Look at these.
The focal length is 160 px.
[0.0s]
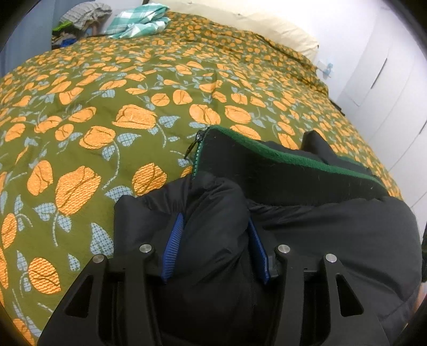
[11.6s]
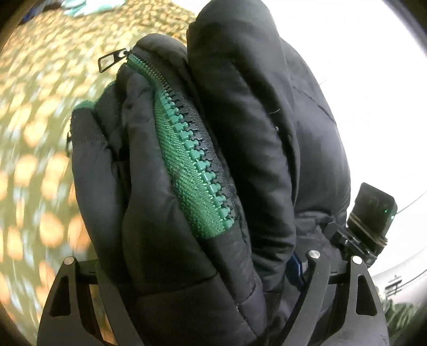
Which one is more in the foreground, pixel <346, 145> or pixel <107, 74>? pixel <107, 74>
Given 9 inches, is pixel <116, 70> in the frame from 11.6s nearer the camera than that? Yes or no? no
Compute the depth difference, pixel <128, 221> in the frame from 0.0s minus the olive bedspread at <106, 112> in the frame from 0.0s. around -2.5 inches
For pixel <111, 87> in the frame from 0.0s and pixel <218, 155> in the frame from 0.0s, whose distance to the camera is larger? pixel <111, 87> in the frame from 0.0s
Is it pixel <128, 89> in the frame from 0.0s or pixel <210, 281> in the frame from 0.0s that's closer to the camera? pixel <210, 281> in the frame from 0.0s
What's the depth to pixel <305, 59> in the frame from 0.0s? around 38.7 inches
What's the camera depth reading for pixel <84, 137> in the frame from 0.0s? around 4.8 inches
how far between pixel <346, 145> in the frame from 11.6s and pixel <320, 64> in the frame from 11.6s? around 43.7 inches
